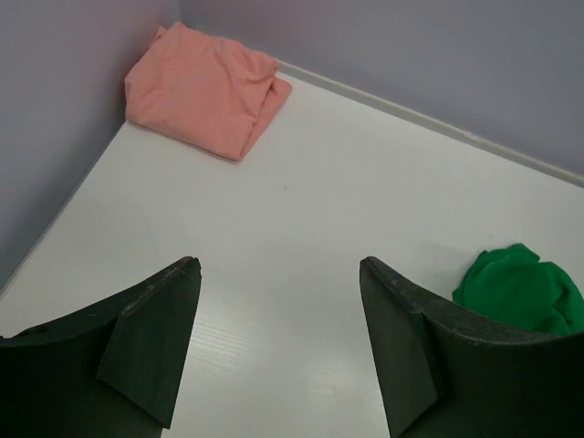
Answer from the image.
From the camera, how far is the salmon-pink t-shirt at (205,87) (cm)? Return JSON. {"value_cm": 59.1}
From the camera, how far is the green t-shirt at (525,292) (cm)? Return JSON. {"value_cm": 43.1}
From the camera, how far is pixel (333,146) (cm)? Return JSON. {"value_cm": 63.0}
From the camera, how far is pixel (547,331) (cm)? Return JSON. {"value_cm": 41.9}
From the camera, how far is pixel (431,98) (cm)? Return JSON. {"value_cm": 68.3}
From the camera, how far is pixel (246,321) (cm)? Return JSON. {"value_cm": 47.6}
